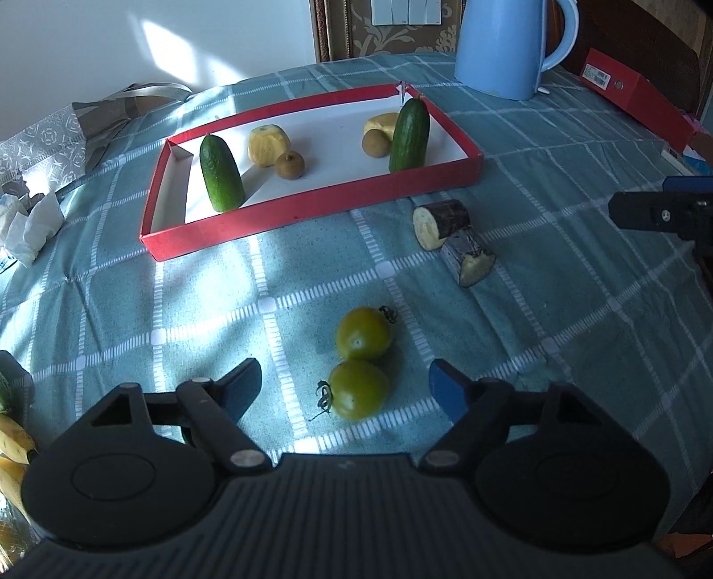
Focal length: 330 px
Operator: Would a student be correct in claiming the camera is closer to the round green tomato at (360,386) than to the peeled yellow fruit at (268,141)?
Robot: Yes.
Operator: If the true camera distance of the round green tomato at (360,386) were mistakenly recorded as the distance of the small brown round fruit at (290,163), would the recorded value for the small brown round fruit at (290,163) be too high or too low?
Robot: Too low.
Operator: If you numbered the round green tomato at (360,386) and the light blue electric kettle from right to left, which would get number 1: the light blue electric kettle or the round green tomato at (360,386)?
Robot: The light blue electric kettle.
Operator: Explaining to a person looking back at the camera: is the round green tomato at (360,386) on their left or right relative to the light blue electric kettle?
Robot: Right.
